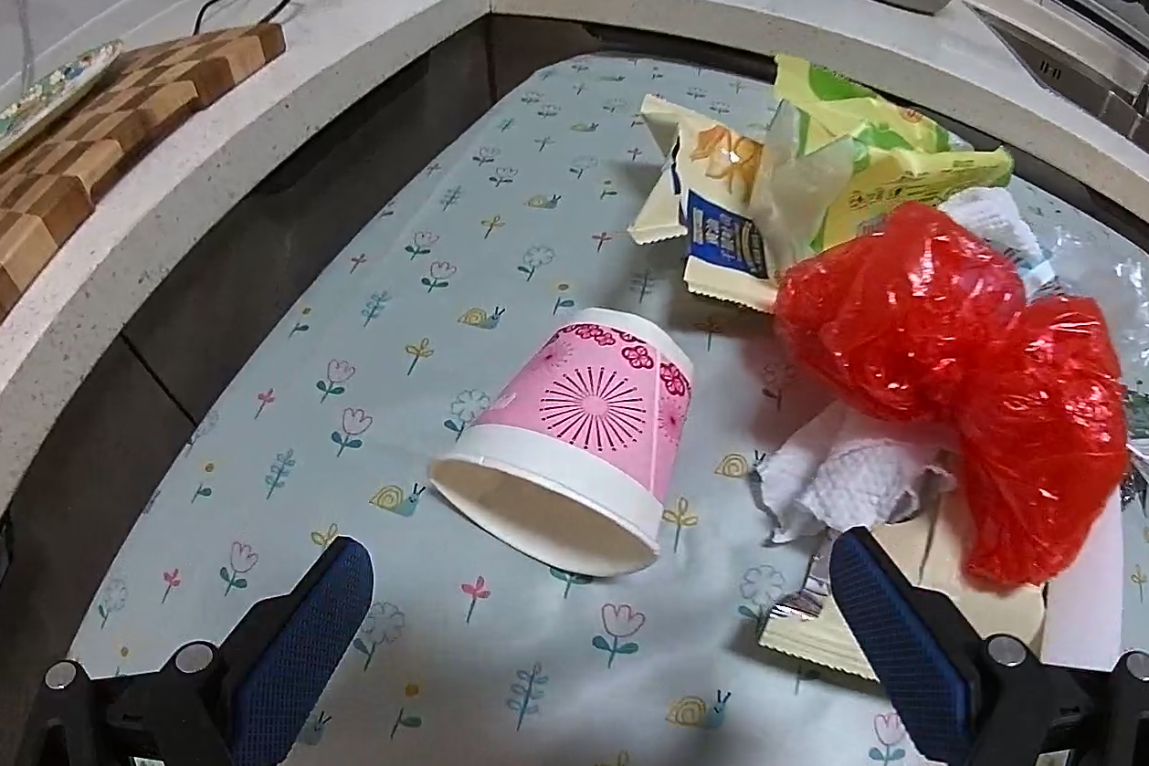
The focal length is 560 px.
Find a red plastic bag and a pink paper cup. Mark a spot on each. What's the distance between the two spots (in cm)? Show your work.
Red plastic bag: pixel (916, 320), depth ~ 14.6 cm
Pink paper cup: pixel (566, 464), depth ~ 16.3 cm
Offset across the image ~ 11.1 cm
Depth offset = 16.3 - 14.6 = 1.7 cm
Total distance = sqrt(offset across the image**2 + depth offset**2) = sqrt(11.1**2 + 1.7**2) = 11.2 cm
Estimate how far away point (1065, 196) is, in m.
0.382
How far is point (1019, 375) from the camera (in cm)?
12.6
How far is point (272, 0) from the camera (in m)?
0.431
